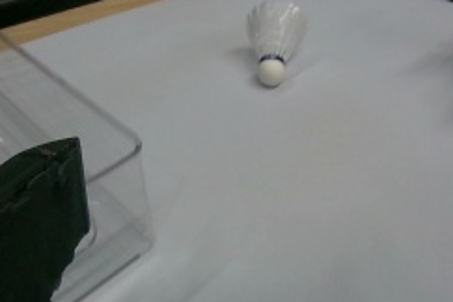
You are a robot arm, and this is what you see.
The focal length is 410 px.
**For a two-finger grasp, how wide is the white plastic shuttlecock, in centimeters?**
roughly 4.6 cm

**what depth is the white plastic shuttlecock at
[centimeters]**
38.7 cm from the camera.

